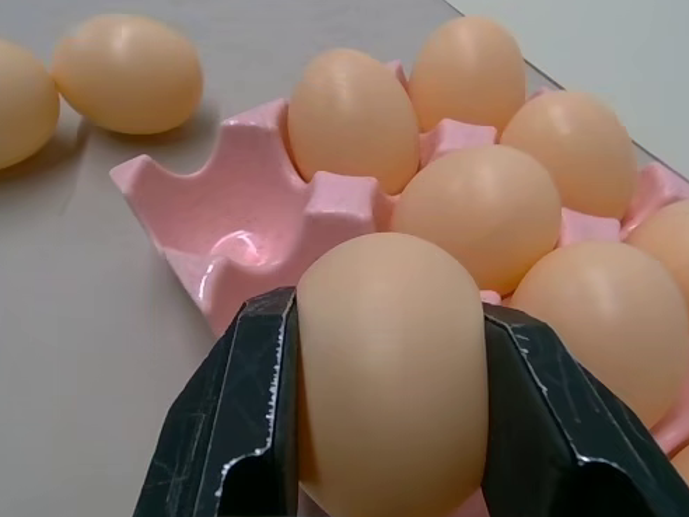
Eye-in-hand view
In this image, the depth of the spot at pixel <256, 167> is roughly 0.171m.
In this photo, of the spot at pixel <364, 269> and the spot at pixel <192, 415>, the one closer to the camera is the spot at pixel <192, 415>.
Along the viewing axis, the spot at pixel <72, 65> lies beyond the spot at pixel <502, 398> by 0.097m.
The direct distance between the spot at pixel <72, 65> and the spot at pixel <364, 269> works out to 0.139m.
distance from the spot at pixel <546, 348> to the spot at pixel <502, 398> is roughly 0.009m
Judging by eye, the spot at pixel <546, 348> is 0.074m from the camera.
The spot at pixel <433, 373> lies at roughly 0.076m from the camera.
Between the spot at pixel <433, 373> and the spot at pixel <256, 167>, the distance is 0.112m.
